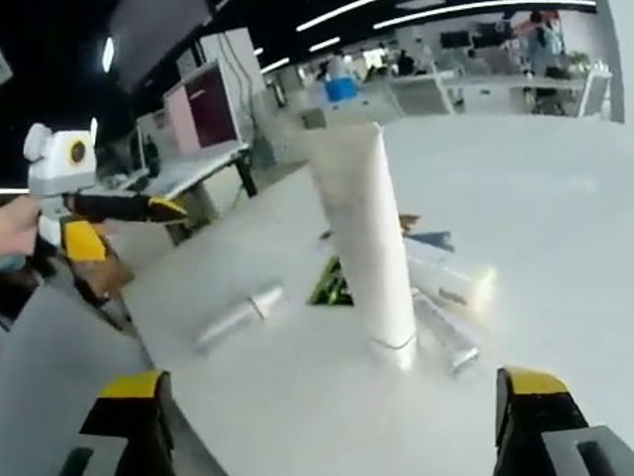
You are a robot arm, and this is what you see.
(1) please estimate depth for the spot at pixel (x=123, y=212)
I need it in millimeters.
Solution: Somewhere near 276mm.
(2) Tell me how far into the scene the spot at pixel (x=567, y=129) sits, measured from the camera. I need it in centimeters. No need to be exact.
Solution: The spot at pixel (x=567, y=129) sits about 58cm away.
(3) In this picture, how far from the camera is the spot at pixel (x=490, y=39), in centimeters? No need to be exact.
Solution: Around 333cm.
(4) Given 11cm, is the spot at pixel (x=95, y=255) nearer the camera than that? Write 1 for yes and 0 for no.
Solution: 0
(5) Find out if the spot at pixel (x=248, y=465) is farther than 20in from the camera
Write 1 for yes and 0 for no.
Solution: 0
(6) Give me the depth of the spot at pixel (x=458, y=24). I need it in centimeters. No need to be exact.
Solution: I'd say 351cm.
